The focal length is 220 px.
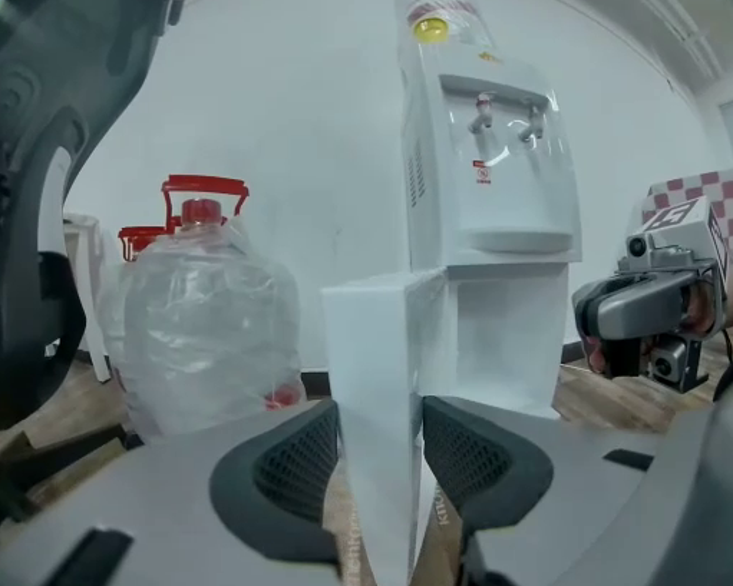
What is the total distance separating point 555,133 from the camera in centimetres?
28.2

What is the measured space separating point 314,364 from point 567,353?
915 mm

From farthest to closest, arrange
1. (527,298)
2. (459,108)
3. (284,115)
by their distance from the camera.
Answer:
(284,115), (527,298), (459,108)

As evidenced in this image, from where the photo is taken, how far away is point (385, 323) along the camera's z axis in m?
0.093

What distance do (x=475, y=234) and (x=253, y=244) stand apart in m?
0.598

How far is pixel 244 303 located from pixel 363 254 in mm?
423

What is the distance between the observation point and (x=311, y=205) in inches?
23.30

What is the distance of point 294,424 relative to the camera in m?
0.077

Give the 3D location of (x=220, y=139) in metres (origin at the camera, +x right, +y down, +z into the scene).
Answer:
(-0.495, -0.513, 0.564)

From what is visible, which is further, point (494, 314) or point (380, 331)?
point (494, 314)

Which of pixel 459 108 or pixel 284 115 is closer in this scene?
pixel 459 108

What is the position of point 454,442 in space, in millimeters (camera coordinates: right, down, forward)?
(37, 65, 78)

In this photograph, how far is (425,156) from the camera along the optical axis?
1.156 ft

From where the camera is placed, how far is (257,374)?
0.243m

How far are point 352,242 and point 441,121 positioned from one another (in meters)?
0.382

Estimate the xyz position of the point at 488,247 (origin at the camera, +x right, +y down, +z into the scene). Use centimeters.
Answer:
(18.5, -7.1, 29.8)

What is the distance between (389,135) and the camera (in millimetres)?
555

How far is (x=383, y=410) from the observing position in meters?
0.095

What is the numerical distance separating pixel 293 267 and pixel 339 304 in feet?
1.853

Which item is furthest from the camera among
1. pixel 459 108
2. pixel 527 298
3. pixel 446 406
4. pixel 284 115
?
pixel 284 115

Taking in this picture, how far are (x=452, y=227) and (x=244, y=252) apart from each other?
293mm

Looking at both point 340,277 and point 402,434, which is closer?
point 402,434

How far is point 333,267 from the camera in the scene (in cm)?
61.5
